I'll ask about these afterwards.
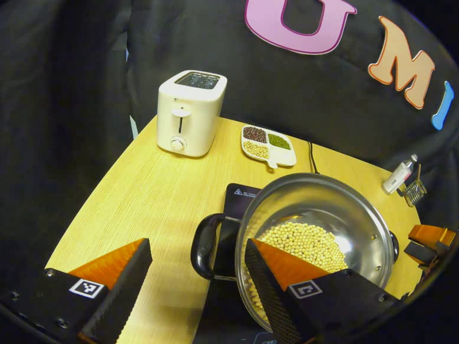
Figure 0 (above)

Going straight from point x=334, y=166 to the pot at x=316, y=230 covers three hundred sixty-five millimetres.
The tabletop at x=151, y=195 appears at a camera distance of two hundred ninety-eight millimetres.
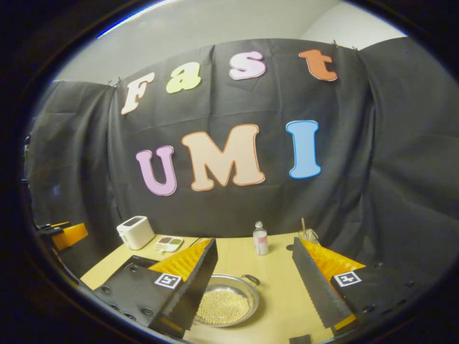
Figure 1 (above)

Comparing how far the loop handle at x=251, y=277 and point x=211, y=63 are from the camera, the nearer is the loop handle at x=251, y=277.
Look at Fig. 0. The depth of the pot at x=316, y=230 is two hundred forty-eight millimetres.
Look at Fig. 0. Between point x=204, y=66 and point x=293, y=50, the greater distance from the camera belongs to point x=204, y=66.
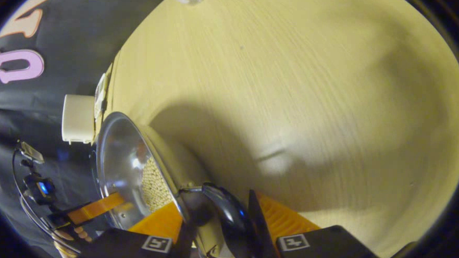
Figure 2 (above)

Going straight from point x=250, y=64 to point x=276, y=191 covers one hundred thirty-nine millimetres.
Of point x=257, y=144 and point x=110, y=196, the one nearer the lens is point x=257, y=144.
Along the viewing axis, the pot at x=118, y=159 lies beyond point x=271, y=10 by ninety-three millimetres.
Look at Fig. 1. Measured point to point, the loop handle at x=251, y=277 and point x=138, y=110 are one thousand forty-eight millimetres apart.
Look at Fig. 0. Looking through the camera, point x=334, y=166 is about five hundred thirty-two millimetres away.
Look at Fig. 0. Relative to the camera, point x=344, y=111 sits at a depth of four hundred ninety millimetres.
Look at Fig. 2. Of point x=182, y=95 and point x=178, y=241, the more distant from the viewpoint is point x=182, y=95.
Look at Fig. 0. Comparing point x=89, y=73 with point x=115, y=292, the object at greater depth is point x=89, y=73.
